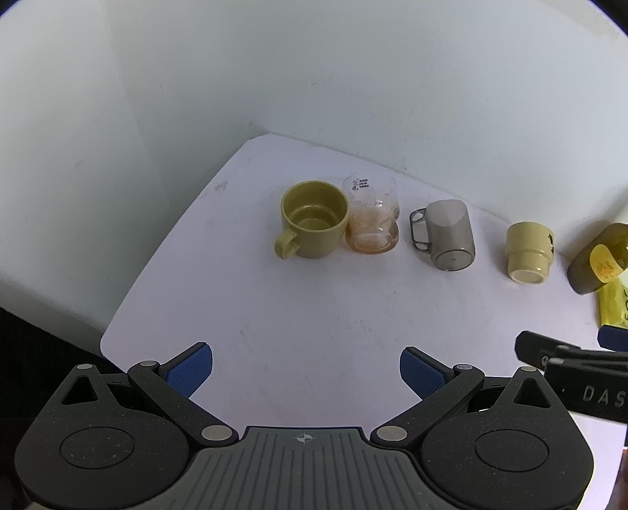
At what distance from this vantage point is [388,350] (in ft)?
1.18

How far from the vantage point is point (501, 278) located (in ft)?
1.36

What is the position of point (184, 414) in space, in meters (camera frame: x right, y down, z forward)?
(-0.031, 0.035, 0.066)

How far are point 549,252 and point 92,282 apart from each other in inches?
42.79

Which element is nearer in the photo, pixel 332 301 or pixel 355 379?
pixel 355 379

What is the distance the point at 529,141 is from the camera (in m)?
0.32

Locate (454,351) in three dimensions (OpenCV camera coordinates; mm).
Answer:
(204, 99, 358)

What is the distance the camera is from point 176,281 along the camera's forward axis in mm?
395

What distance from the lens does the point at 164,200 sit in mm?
863

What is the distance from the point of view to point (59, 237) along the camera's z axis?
54.5 centimetres

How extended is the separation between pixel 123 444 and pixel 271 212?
0.43 metres

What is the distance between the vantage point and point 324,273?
0.41 m

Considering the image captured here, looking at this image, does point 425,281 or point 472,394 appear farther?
point 425,281

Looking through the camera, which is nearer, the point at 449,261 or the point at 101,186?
the point at 449,261

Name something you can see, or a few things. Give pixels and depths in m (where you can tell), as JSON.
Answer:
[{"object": "cream cup", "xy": [527, 251], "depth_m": 0.358}, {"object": "grey cup", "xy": [447, 235], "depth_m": 0.374}, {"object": "olive mug", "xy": [312, 220], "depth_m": 0.420}, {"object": "clear glass", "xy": [372, 215]}]

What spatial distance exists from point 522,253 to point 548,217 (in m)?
0.15

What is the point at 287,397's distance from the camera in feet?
1.08

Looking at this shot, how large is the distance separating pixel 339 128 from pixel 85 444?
1.808ft
